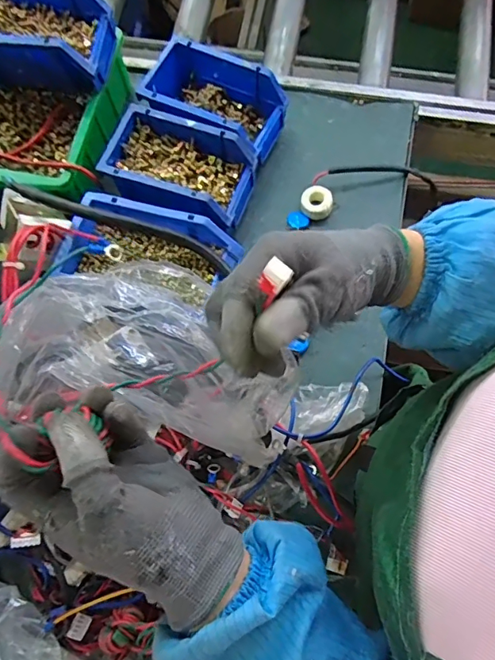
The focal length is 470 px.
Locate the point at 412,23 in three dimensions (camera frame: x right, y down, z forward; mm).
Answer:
(563, -1017, 1695)

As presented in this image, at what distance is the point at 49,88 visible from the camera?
2.093 ft

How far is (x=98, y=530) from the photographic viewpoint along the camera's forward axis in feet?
0.775

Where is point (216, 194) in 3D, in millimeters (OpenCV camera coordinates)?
(-35, -158, 593)

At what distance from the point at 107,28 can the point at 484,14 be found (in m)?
0.572

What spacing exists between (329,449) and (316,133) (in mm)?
432

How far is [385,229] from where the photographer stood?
1.044 ft

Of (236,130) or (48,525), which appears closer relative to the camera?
(48,525)

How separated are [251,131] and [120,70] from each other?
19.1cm

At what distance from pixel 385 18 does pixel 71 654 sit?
37.95 inches

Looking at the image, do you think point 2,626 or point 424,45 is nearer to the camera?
point 2,626

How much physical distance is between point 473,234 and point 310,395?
24.6cm

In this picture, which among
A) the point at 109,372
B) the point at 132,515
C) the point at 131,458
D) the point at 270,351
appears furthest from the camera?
the point at 109,372

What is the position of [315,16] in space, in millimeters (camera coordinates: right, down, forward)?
(228, -1004, 1661)

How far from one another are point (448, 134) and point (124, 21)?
1.314 meters

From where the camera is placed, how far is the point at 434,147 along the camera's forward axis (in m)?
0.737

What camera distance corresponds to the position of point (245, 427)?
407 millimetres

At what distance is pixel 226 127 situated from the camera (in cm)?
59.1

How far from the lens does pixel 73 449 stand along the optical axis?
0.824 feet

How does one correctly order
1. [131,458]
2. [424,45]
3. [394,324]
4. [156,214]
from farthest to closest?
[424,45] > [156,214] > [394,324] > [131,458]

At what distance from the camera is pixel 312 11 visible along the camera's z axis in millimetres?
1652

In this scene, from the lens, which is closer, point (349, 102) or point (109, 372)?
point (109, 372)

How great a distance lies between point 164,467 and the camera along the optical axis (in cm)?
29.9
